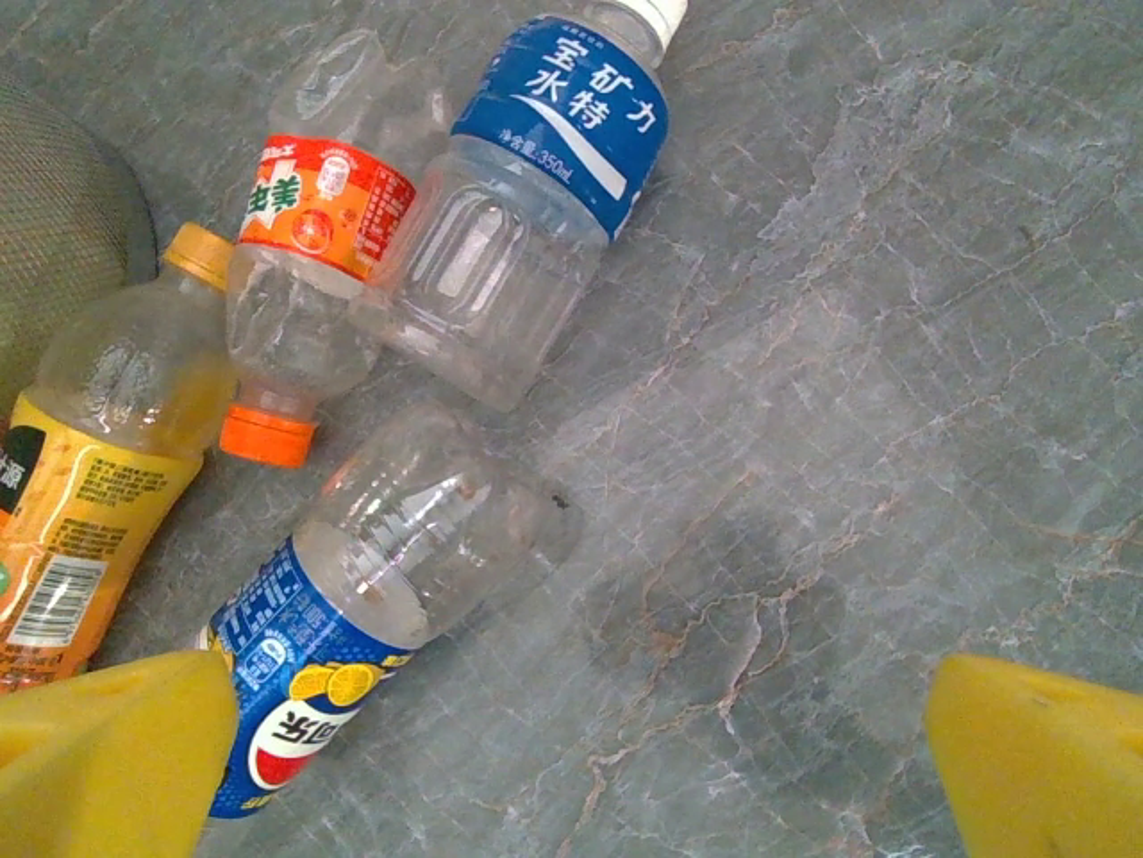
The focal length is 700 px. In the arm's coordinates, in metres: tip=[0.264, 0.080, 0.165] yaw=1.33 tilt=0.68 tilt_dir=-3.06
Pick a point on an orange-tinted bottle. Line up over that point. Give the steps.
Orange-tinted bottle: at (90, 483)
Where the gripper would land: (692, 605)
Offset right in the image ≈ -0.198 m
Offset up in the image ≈ 0.042 m
Image right, in the arm's axes = (cos(yaw), sin(yaw)) = (cos(1.33), sin(1.33)) = (0.238, 0.971)
Image up, in the arm's axes = (-sin(yaw), cos(yaw)) = (-0.971, 0.238)
Move = offset right × image right + offset up × image up = -0.198 × (0.238, 0.971) + 0.042 × (-0.971, 0.238) = (-0.088, -0.182) m
Target = tip + move = (0.264, 0.080) + (-0.088, -0.182) = (0.176, -0.102) m
Length of the move = √((-0.088)² + (-0.182)²) = 0.202 m
Lined up to begin with (within 0.02 m)? 0.202 ≥ 0.02, so no
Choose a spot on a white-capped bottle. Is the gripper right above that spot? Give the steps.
White-capped bottle: at (536, 161)
Where the gripper would land: (692, 605)
Offset right in the image ≈ -0.038 m
Offset up in the image ≈ 0.137 m
Image right, in the arm's axes = (cos(yaw), sin(yaw)) = (cos(1.33), sin(1.33)) = (0.238, 0.971)
Image up, in the arm's axes = (-sin(yaw), cos(yaw)) = (-0.971, 0.238)
Move = offset right × image right + offset up × image up = -0.038 × (0.238, 0.971) + 0.137 × (-0.971, 0.238) = (-0.142, -0.004) m
Target = tip + move = (0.264, 0.080) + (-0.142, -0.004) = (0.122, 0.076) m
Length of the move = √((-0.142)² + (-0.004)²) = 0.142 m
Lined up (within 0.02 m)? 0.142 ≥ 0.02, so no
